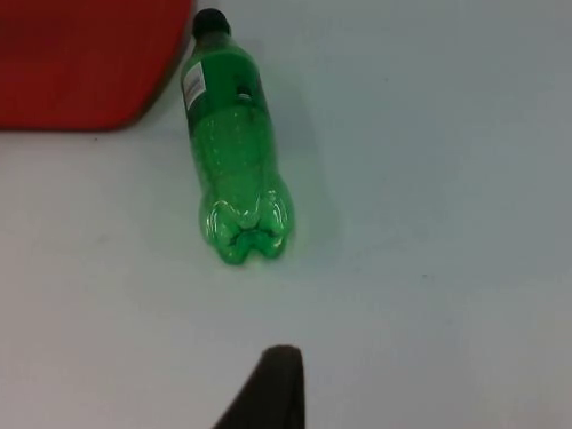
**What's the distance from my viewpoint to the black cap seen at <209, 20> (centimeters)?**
Around 58.0 centimeters.

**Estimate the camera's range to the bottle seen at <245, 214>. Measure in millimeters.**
447 millimeters.

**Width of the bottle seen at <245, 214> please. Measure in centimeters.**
Somewhere near 5.8 centimeters.

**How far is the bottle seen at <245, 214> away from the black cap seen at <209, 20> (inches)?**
roughly 8.4 inches

